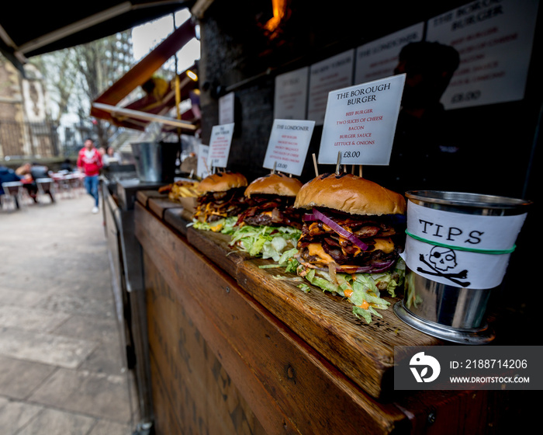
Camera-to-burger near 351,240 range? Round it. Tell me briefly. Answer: About 0.37 meters from the camera.
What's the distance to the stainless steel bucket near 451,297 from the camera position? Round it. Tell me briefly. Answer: 0.29 meters or so.
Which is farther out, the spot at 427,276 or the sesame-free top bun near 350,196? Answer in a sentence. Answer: My answer is the sesame-free top bun near 350,196.
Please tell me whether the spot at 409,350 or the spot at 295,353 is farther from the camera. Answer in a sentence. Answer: The spot at 295,353, it's more distant.
